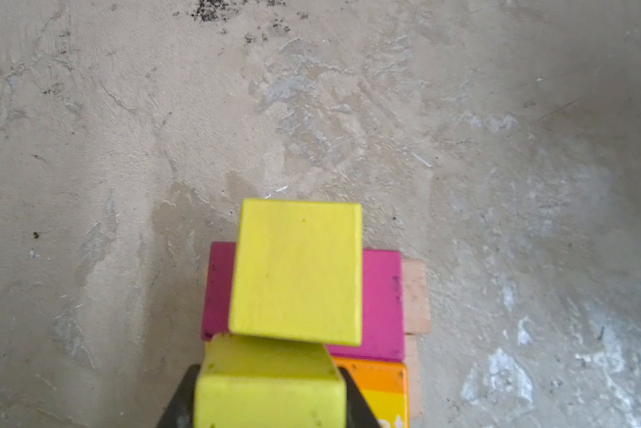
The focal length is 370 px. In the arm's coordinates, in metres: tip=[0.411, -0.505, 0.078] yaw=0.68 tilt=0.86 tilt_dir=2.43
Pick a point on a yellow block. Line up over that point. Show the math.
Yellow block: pixel (296, 285)
Going straight down, the gripper lands at: (263, 394)
Offset right in the picture ≈ 0.011 m
Offset up in the picture ≈ 0.023 m
Picture right, in the arm's axes = (cos(yaw), sin(yaw)) = (cos(0.68), sin(0.68)) = (0.778, 0.629)
Picture up, in the arm's axes = (-sin(yaw), cos(yaw)) = (-0.629, 0.778)
Move = offset right × picture right + offset up × picture up = 0.011 × (0.778, 0.629) + 0.023 × (-0.629, 0.778) = (-0.006, 0.025) m
Goal = tip + move = (0.411, -0.505) + (-0.006, 0.025) = (0.405, -0.480) m
Length of the move = √((-0.006)² + 0.025²) = 0.026 m
Lined up to begin with (within 0.02 m)? 0.026 ≥ 0.02, so no
